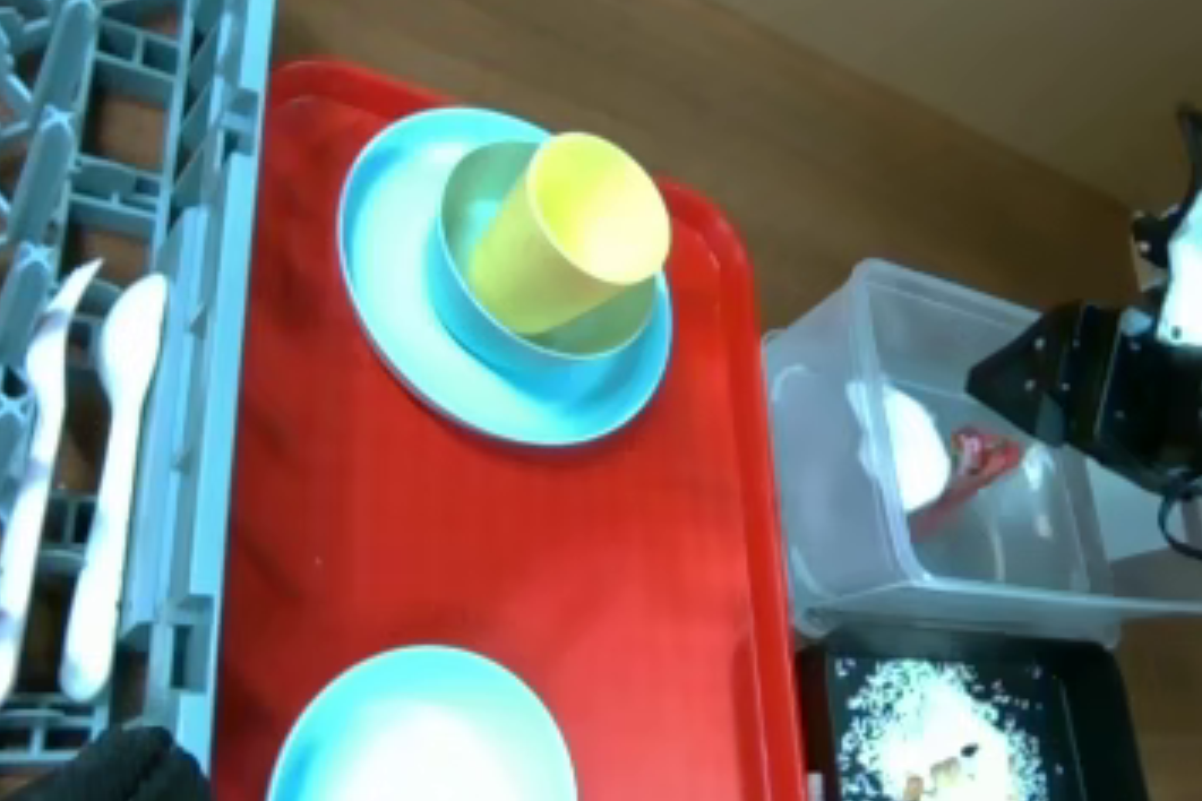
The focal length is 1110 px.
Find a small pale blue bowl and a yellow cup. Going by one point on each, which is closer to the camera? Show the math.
Small pale blue bowl: at (419, 799), depth ≈ 42.5 cm
Yellow cup: at (578, 239), depth ≈ 47.9 cm
Comparison: 42.5 < 47.9
Answer: small pale blue bowl
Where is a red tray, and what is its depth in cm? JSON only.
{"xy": [609, 582], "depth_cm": 53.4}
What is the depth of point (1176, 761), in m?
0.776
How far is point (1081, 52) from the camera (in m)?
0.852
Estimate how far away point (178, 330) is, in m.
0.396
